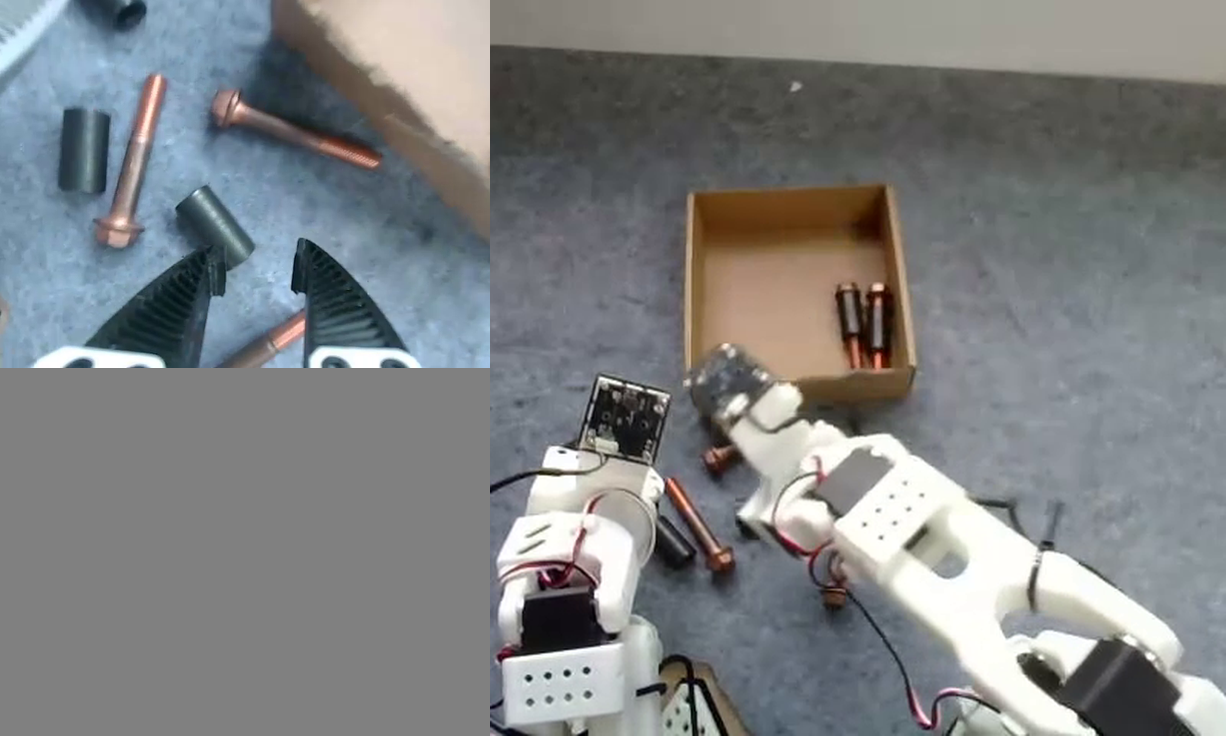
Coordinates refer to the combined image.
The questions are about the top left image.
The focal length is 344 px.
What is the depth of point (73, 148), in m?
0.137
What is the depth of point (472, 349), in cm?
15.4
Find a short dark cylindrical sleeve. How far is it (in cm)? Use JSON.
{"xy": [214, 226], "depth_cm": 13.7}
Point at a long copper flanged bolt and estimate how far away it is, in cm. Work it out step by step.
Pixel: (130, 165)
Edges: (110, 246), (161, 109)
Size in the image = √((161 − 110)² + (246 − 109)²) = 146 px
Physical size ≈ 6.1 cm
Depth = focal length × physical size ÷ size in the image = 344 × 6.1 ÷ 146 = 14.4 cm
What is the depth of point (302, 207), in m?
0.153
